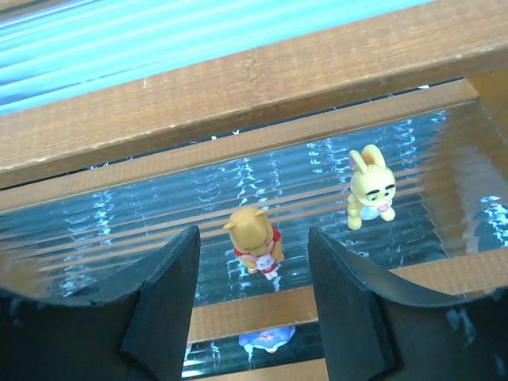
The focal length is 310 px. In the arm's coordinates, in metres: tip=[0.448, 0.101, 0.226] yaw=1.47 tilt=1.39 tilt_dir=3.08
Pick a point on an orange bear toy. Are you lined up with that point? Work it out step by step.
Orange bear toy: pixel (255, 232)
Where the gripper would land if lowered vertically: (253, 234)
Error right in the picture ~ -0.002 m
Error up in the picture ~ 0.007 m
Picture right, in the arm's axes = (cos(yaw), sin(yaw)) = (cos(1.47), sin(1.47)) = (0.101, 0.995)
Picture up, in the arm's axes = (-sin(yaw), cos(yaw)) = (-0.995, 0.101)
Move = error right * picture right + error up * picture up = -0.002 * (0.101, 0.995) + 0.007 * (-0.995, 0.101) = (-0.007, -0.001) m
Goal = tip + move = (0.448, 0.101) + (-0.007, -0.001) = (0.441, 0.100) m
Length of the move = sqrt((-0.007)**2 + (-0.001)**2) = 0.007 m
Lined up (within 0.02 m)? 0.007 < 0.02, so yes
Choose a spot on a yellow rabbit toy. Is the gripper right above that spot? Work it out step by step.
Yellow rabbit toy: pixel (369, 190)
Where the gripper would land if lowered vertically: (253, 234)
Error right in the picture ~ 0.061 m
Error up in the picture ~ 0.026 m
Picture right, in the arm's axes = (cos(yaw), sin(yaw)) = (cos(1.47), sin(1.47)) = (0.101, 0.995)
Picture up, in the arm's axes = (-sin(yaw), cos(yaw)) = (-0.995, 0.101)
Move = error right * picture right + error up * picture up = 0.061 * (0.101, 0.995) + 0.026 * (-0.995, 0.101) = (-0.020, 0.063) m
Goal = tip + move = (0.448, 0.101) + (-0.020, 0.063) = (0.428, 0.164) m
Length of the move = sqrt((-0.020)**2 + 0.063**2) = 0.066 m
Lined up (within 0.02 m)? 0.066 >= 0.02, so no
